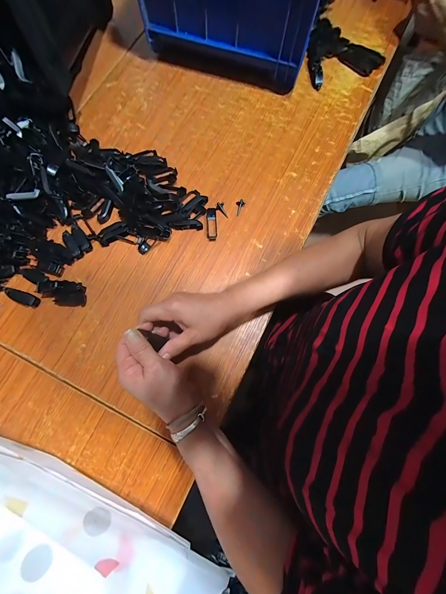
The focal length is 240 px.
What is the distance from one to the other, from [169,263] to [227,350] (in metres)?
0.173

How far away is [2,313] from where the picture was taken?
380mm

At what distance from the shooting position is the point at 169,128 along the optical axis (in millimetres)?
463

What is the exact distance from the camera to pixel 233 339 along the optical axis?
38.1cm

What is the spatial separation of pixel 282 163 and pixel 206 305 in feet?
1.068

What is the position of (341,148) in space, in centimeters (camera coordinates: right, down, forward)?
(22.2, -28.0, 45.7)

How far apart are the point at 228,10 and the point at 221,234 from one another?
35.3 centimetres

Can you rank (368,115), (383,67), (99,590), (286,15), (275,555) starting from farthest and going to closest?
(368,115)
(383,67)
(286,15)
(99,590)
(275,555)

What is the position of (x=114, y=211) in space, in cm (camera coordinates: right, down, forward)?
(-19.2, -15.1, 42.4)

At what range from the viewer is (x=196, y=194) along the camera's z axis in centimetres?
43.4

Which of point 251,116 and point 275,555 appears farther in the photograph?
point 251,116

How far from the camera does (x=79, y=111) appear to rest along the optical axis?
1.526ft

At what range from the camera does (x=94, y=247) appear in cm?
40.7

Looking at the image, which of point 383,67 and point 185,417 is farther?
point 383,67

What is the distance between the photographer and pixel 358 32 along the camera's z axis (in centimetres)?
52.2

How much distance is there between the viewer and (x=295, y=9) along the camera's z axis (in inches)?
14.38

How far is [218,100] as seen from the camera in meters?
0.480

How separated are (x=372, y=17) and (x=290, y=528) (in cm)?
92.8

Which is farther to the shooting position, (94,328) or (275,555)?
(94,328)

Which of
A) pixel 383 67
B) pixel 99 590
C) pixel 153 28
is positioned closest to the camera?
pixel 99 590

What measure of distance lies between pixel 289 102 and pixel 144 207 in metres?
0.361

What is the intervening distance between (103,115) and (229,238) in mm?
351

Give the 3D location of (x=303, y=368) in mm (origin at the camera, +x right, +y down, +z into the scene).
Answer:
(96, 86, 292)
